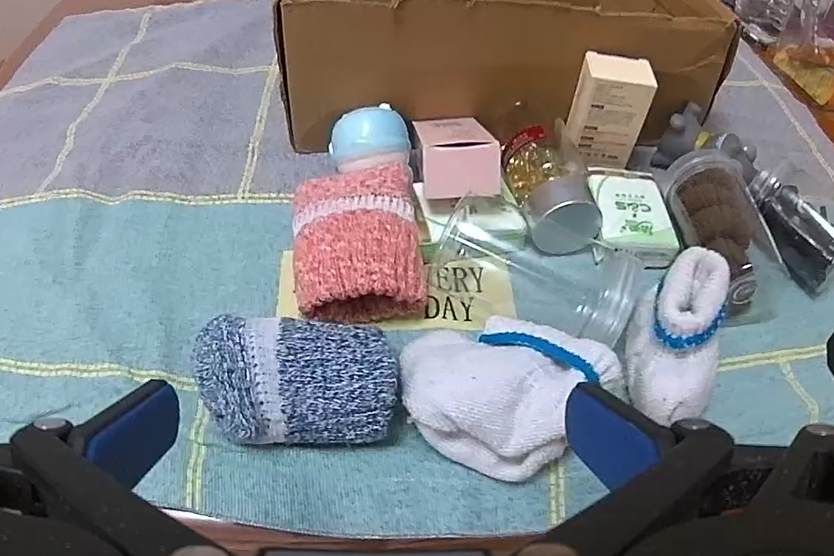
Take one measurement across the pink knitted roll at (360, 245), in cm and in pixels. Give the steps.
Actual size ≈ 6.0 cm
Edges: (293, 256), (417, 236)
Apparent size = sqrt((417 - 293)^2 + (256 - 236)^2) = 126 px
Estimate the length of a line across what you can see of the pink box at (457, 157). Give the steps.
Actual size ≈ 4.1 cm
Edges: (418, 160), (500, 155)
Apparent size = sqrt((500 - 418)^2 + (160 - 155)^2) = 82 px
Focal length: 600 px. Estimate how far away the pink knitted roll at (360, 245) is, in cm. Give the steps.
Distance from the camera = focal length * actual size / apparent size = 600 * 6.0 / 126 = 28.6 cm
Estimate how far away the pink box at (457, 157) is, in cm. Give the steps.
Distance from the camera = focal length * actual size / apparent size = 600 * 4.1 / 82 = 30.0 cm
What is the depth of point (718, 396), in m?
0.249
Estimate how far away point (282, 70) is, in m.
0.330
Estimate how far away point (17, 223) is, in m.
0.332
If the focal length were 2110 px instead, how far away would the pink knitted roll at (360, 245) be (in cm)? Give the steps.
Distance from the camera = focal length * actual size / apparent size = 2110 * 6.0 / 126 = 100.5 cm
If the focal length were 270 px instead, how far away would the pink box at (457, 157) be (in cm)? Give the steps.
Distance from the camera = focal length * actual size / apparent size = 270 * 4.1 / 82 = 13.5 cm
